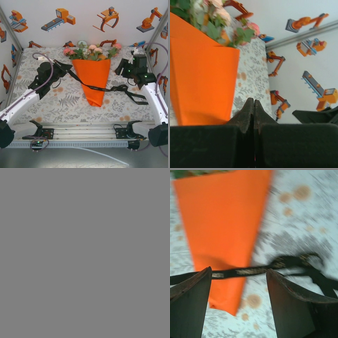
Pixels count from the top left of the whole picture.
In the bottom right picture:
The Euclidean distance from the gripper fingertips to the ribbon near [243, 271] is 210 mm.
